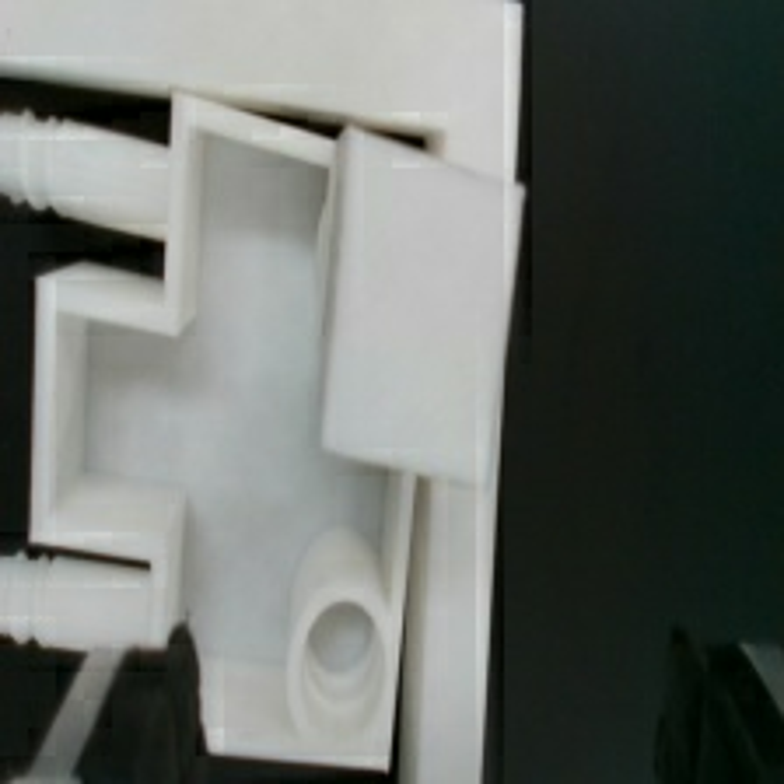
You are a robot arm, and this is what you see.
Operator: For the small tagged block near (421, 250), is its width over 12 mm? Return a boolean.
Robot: true
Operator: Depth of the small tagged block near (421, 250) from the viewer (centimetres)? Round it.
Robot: It's roughly 9 cm from the lens.
